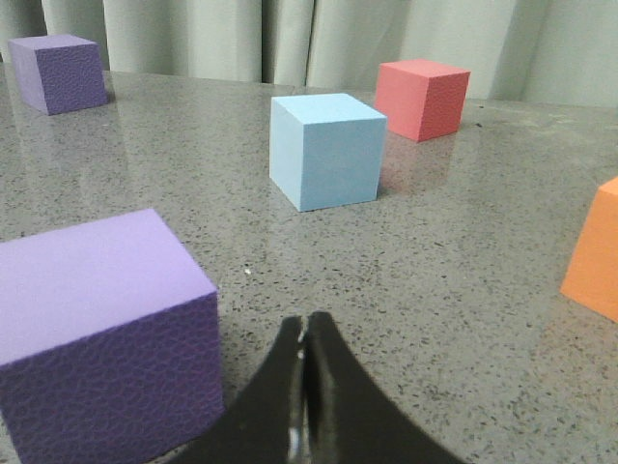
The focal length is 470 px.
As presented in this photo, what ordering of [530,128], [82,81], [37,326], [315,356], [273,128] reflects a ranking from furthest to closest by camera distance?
1. [530,128]
2. [82,81]
3. [273,128]
4. [37,326]
5. [315,356]

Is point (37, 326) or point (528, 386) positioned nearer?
point (37, 326)

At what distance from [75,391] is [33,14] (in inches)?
25.55

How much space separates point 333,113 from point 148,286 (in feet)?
0.651

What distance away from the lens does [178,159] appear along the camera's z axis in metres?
0.377

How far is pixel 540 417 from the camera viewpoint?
0.181m

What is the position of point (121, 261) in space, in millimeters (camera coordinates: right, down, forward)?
(-60, 13, 156)

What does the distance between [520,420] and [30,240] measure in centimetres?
18.8

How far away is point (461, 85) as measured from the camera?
45.0cm

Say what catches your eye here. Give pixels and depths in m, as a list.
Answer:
- large purple cube (101, 330): 0.129 m

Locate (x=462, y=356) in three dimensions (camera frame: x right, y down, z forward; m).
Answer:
(0.067, 0.058, 0.207)

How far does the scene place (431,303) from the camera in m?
0.237

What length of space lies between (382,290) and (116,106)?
0.370 metres

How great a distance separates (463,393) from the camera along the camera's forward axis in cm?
18.9

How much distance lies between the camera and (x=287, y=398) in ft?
0.257

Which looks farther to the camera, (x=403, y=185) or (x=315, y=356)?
(x=403, y=185)

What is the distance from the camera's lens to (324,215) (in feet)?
1.029

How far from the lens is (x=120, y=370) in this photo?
137mm
